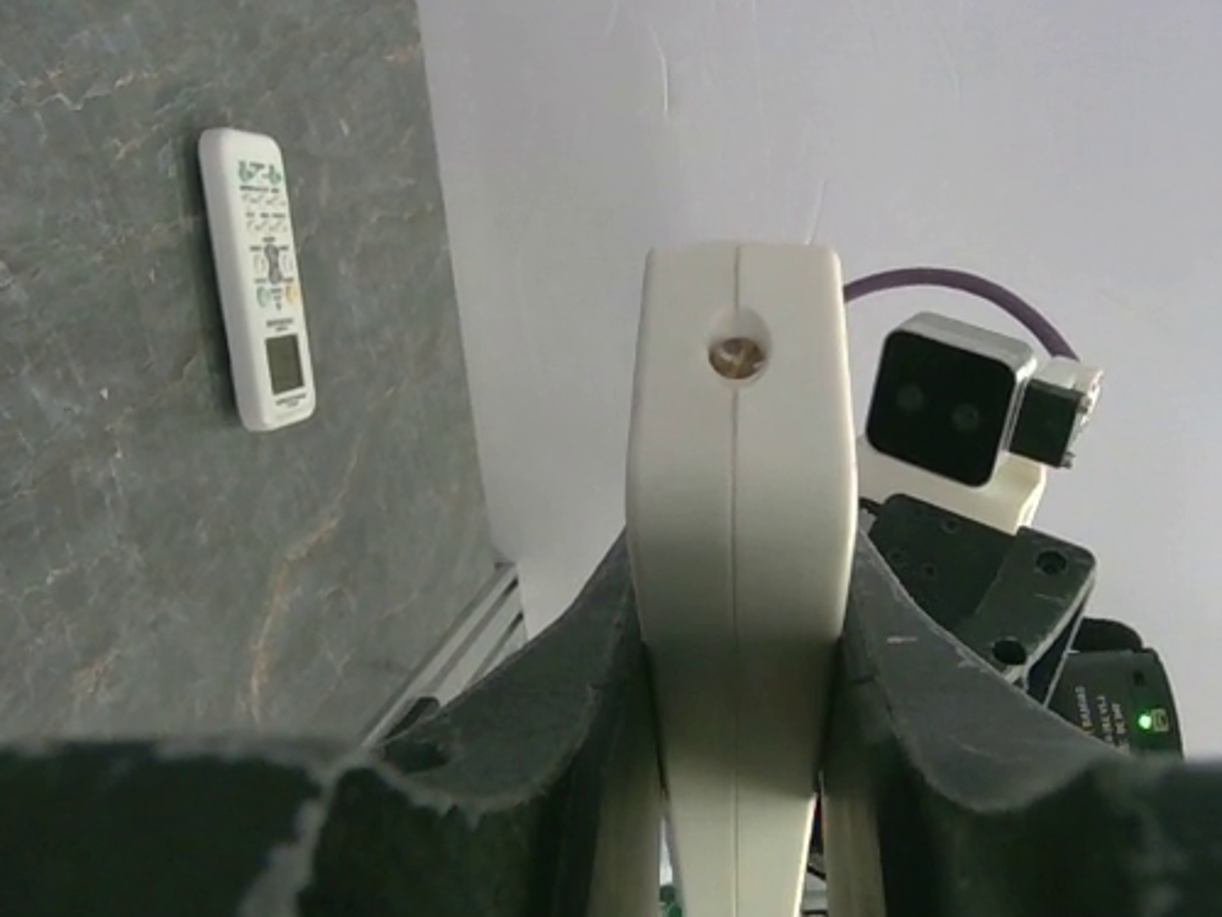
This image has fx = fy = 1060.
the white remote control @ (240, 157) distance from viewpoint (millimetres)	456
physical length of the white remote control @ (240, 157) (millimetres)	131
